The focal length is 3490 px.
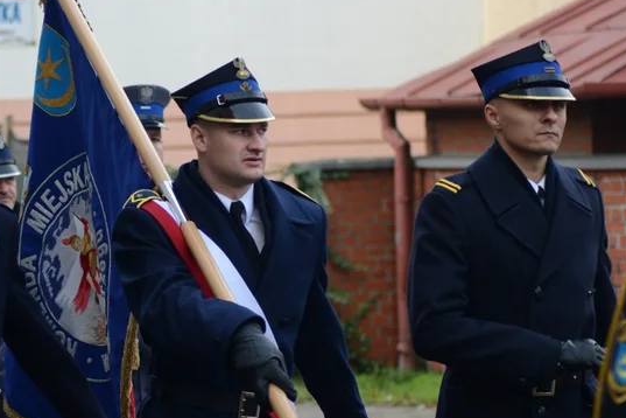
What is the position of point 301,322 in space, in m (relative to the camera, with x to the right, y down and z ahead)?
(-0.04, 0.34, 10.55)

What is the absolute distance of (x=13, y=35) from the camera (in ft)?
147

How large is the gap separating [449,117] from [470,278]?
21.4 metres

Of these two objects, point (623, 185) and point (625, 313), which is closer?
point (625, 313)

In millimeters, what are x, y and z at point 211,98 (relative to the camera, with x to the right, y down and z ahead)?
(-294, -319, 10122)

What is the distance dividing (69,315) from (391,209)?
67.7ft

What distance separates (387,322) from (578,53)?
4674mm

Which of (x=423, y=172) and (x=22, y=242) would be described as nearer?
(x=22, y=242)

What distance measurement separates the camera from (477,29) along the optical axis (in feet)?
159

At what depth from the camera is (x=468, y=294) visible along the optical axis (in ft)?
34.4

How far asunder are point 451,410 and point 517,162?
2.55ft

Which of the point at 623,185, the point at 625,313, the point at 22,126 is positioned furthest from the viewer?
the point at 22,126

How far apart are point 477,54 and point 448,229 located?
22239mm

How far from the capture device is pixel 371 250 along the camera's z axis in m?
32.9

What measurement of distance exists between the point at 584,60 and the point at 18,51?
18537 mm

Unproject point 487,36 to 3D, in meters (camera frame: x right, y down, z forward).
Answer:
(2.42, -2.38, 48.53)

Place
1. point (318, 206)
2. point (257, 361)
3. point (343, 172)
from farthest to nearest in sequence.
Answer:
point (343, 172), point (318, 206), point (257, 361)

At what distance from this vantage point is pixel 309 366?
1074cm

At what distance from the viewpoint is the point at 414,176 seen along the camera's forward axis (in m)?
31.9

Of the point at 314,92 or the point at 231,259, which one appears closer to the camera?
the point at 231,259

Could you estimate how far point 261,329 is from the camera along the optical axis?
931cm

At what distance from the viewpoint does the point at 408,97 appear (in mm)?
31362

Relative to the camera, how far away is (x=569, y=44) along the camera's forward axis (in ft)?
98.2
